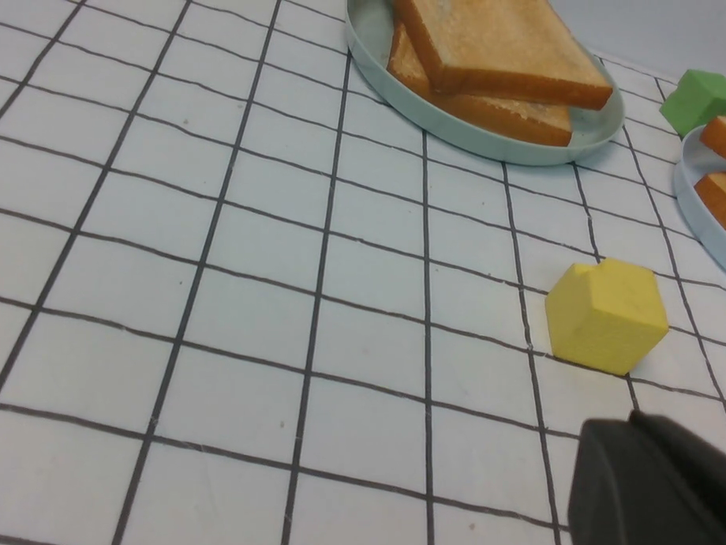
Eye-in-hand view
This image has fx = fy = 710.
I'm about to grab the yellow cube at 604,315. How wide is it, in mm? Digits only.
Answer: 53
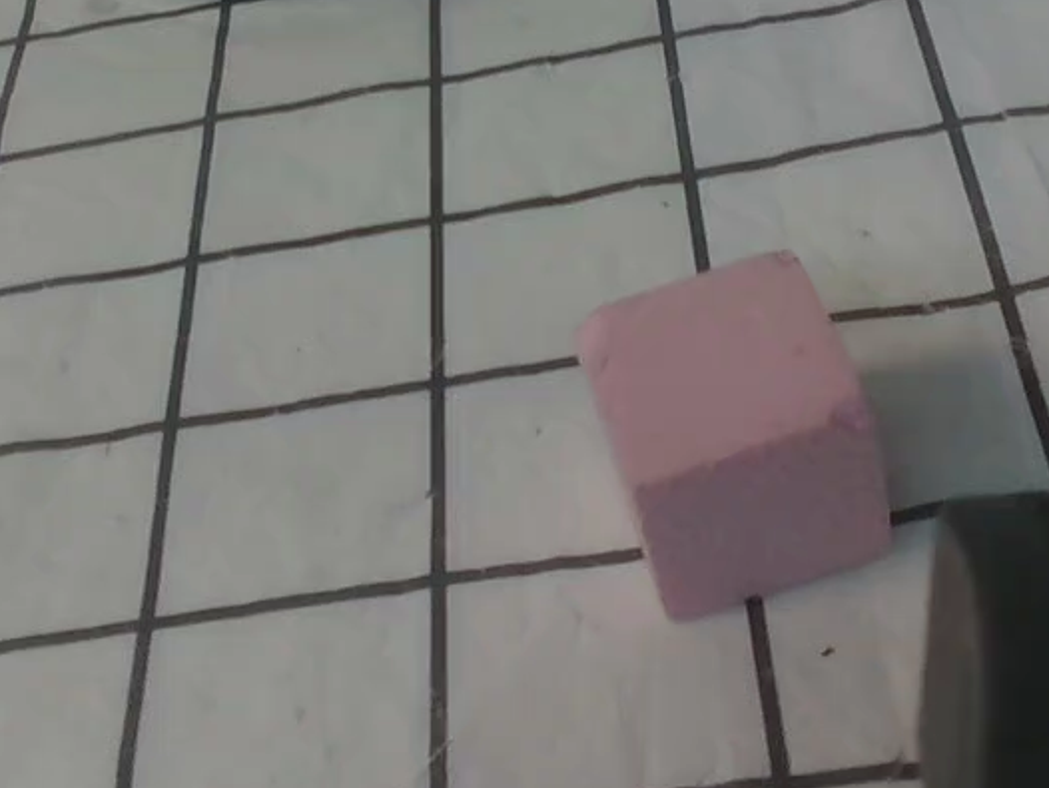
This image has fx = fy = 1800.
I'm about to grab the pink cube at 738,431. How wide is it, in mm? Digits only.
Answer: 35
